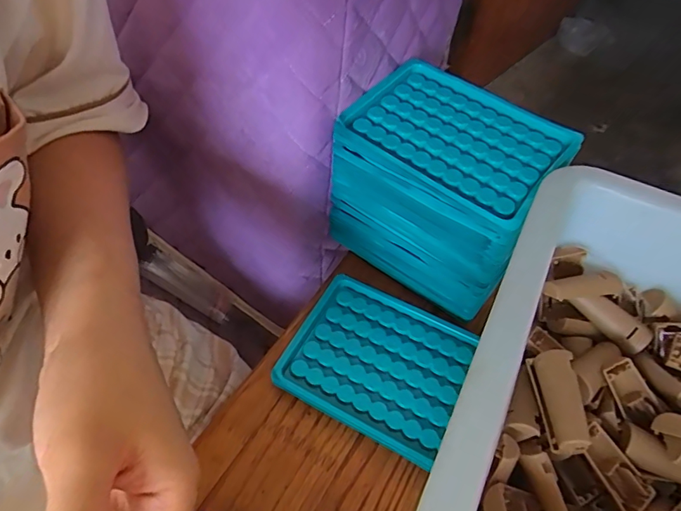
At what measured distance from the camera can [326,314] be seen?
334 millimetres

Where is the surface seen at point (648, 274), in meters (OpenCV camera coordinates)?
(0.190, 0.012, 0.288)

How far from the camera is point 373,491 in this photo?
27.5 cm

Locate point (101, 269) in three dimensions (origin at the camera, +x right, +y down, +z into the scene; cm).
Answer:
(-10.6, 0.6, 20.9)

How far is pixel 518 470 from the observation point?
23.5 centimetres

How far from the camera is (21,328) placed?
255mm

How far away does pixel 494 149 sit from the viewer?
11.46 inches

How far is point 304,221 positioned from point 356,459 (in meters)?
0.170

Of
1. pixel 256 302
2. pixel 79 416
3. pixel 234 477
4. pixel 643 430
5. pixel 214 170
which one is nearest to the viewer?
pixel 79 416

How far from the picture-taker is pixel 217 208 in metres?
0.390

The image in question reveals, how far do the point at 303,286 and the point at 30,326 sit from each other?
21.2cm

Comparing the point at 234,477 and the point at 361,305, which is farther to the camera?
the point at 361,305

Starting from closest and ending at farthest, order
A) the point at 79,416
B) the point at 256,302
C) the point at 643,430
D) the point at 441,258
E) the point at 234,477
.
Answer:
the point at 79,416, the point at 643,430, the point at 234,477, the point at 441,258, the point at 256,302

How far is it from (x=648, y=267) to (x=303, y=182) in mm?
227

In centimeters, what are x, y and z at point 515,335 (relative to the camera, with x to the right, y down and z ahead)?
(7.7, 3.5, 20.6)

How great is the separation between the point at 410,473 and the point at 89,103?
290 millimetres

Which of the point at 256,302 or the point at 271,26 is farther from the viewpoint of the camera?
the point at 256,302

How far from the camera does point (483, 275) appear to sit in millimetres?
294

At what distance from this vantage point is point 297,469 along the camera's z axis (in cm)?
28.2

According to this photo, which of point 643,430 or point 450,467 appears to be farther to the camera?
point 643,430

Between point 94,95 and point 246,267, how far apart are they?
186 millimetres

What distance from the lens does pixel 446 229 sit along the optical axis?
290 millimetres

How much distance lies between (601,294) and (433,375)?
11.3cm
